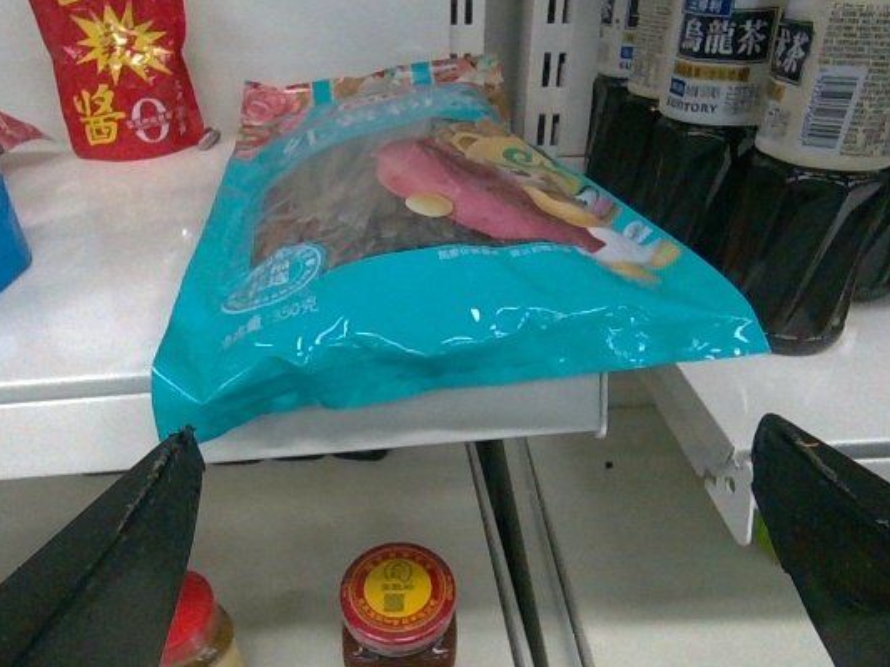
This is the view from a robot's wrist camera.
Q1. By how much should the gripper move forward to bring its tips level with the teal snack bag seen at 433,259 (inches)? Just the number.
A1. 5.6

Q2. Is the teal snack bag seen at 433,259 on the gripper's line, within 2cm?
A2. no

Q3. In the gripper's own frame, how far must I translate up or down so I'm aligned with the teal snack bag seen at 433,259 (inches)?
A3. down: 1.4

